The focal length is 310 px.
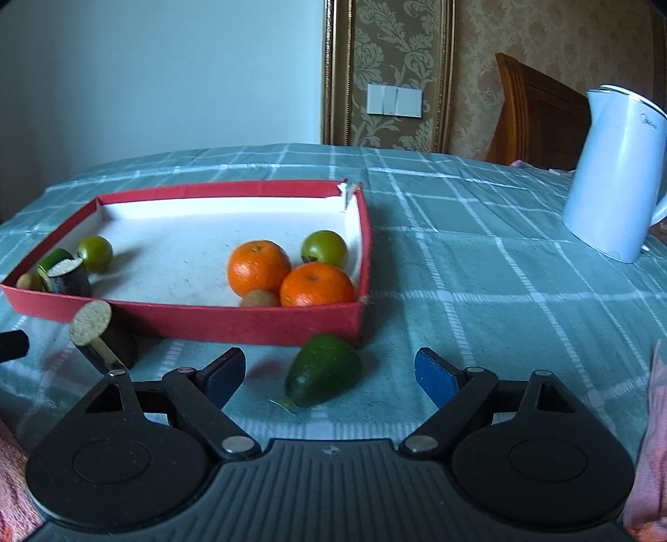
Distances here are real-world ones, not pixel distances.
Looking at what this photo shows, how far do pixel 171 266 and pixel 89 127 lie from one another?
848mm

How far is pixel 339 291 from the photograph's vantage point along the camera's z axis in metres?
0.175

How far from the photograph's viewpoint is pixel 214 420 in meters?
0.064

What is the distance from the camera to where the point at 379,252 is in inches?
10.63

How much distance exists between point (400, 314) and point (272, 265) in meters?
0.090

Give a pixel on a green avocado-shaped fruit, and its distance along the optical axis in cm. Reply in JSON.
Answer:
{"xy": [323, 370], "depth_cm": 14.1}

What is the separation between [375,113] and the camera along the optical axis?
79.5cm

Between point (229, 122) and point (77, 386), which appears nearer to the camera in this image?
point (77, 386)

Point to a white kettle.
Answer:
(613,175)

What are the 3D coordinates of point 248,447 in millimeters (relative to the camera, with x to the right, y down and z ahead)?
(-17, 34, 55)

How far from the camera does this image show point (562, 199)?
0.464 metres

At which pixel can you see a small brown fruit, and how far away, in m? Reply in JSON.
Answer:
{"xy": [259, 298], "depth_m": 0.178}

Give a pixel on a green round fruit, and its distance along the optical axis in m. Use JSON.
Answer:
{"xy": [325, 249], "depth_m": 0.216}

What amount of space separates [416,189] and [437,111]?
2.016 feet

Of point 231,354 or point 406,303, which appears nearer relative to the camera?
point 231,354

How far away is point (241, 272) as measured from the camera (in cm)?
19.3

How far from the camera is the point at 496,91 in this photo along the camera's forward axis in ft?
2.879

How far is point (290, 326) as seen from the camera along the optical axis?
165 millimetres

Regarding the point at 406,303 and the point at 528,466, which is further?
the point at 406,303

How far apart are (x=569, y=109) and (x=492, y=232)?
1213 mm

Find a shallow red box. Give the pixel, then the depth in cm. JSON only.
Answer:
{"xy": [233, 323], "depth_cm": 16.3}

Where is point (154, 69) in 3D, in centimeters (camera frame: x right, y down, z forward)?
(-49.7, -58.8, 62.7)

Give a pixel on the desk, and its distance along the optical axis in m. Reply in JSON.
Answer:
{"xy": [479, 258], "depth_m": 0.270}
